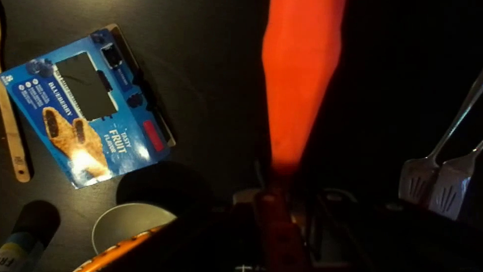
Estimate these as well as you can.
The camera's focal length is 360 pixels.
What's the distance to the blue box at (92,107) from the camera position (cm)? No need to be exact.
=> Maybe 50 cm.
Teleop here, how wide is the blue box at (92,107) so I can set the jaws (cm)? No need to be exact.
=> My estimate is 17 cm.
